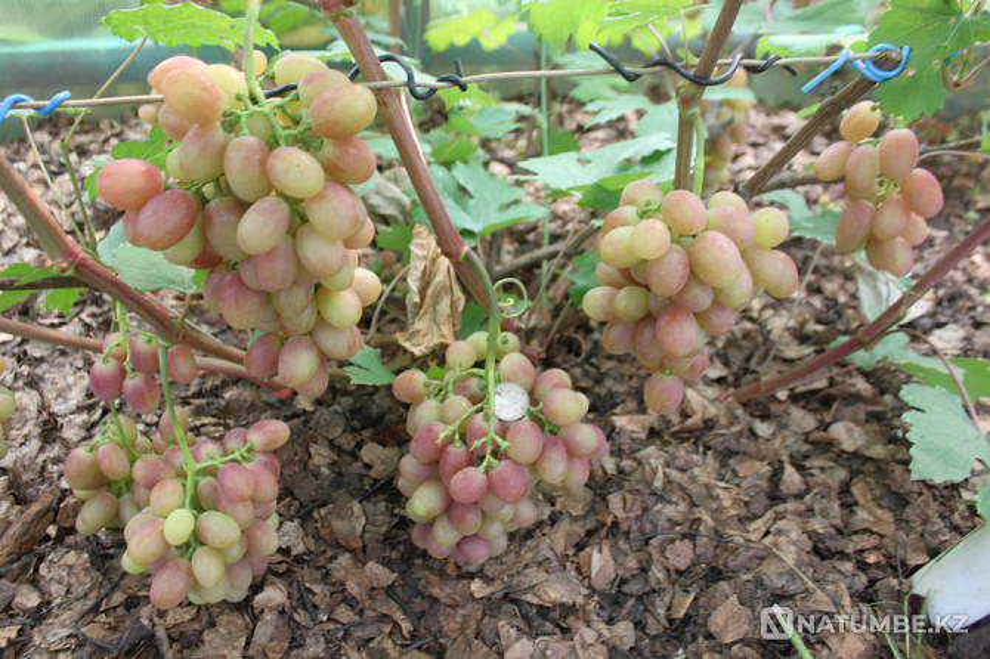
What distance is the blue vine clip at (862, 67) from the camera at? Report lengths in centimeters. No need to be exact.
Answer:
62 centimeters.
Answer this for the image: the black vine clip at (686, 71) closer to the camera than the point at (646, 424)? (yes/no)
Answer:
Yes.
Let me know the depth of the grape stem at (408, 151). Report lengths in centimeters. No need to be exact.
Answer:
65 centimeters.
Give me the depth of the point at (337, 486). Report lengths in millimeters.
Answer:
820 millimeters.
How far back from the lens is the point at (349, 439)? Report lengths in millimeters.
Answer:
861 millimeters.
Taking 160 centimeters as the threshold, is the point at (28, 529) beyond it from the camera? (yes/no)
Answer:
No.
